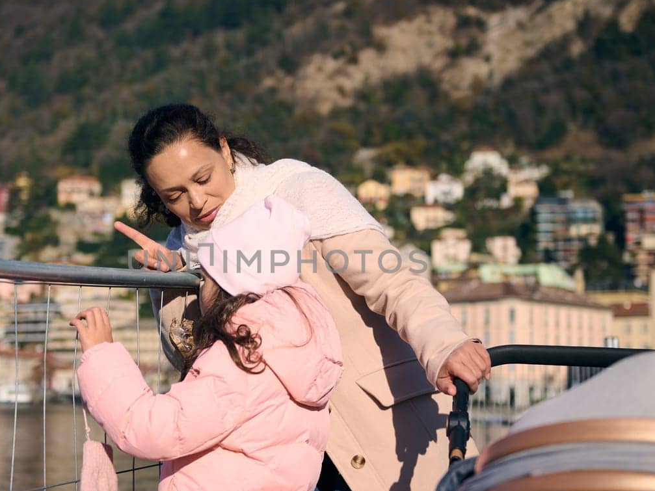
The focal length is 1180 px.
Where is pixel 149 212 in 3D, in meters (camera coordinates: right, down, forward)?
(-0.36, -0.07, 2.41)

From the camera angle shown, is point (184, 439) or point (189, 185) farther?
point (189, 185)

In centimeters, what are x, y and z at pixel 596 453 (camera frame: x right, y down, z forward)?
(27, 21, 121)

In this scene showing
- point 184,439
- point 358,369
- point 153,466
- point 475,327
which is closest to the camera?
point 184,439

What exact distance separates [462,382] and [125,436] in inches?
21.5

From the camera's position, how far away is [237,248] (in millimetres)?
1837

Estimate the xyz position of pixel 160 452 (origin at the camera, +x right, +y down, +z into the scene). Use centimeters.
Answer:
(-24, 30, 169)

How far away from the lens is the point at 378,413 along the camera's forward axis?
2.10m

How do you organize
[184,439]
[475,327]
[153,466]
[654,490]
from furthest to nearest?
[475,327] > [153,466] > [184,439] > [654,490]

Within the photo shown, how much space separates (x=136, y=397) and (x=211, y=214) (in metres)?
0.54

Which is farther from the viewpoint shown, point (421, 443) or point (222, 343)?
point (421, 443)

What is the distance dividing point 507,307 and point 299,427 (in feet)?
257

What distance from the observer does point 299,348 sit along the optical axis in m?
1.81

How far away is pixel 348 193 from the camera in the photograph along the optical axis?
2.11 meters

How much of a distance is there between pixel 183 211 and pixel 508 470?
1.07m

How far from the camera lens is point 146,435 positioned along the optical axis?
1679 mm

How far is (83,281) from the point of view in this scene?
2.08 metres

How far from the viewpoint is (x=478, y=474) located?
4.34 ft

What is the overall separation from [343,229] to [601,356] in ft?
1.81

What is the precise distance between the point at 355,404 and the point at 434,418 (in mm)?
156

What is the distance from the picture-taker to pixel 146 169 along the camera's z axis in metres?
2.17

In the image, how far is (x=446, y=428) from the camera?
197 cm

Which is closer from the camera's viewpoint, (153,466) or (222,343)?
(222,343)
